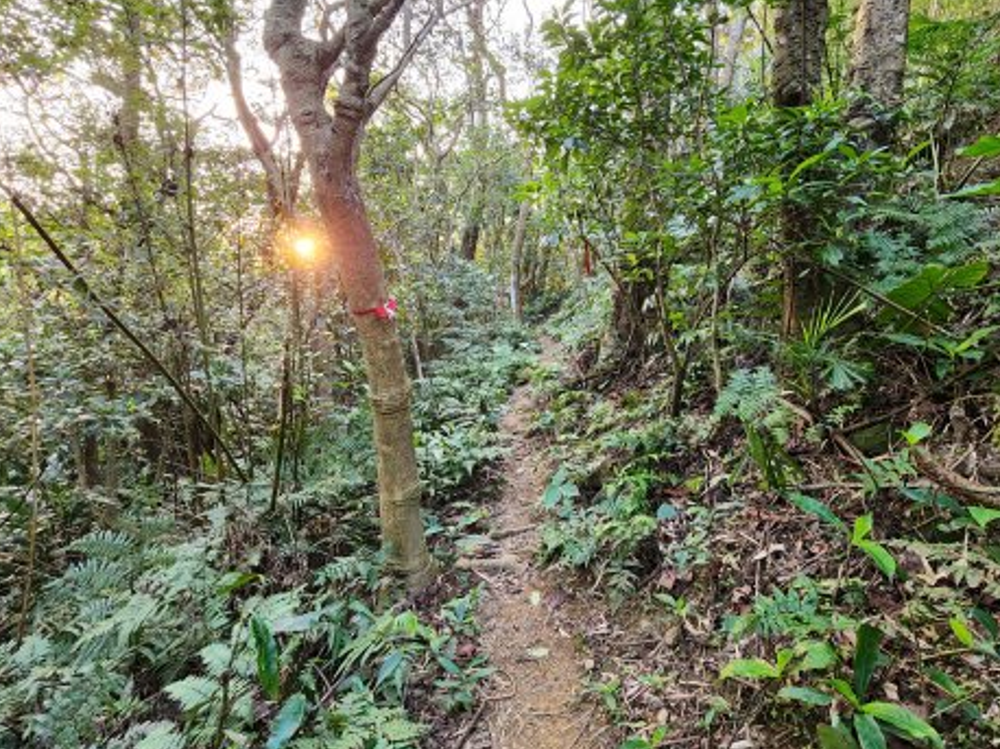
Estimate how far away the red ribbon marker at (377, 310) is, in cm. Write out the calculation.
Edges: (353, 315), (396, 300)
Physical size across the line of sight: about 25.0 cm
Size in pixels = sqrt((396 - 353)^2 + (315 - 300)^2) = 46 px
Focal length: about 500 px
Depth = focal length * physical size / size in pixels = 500 * 25.0 / 46 = 271.7 cm
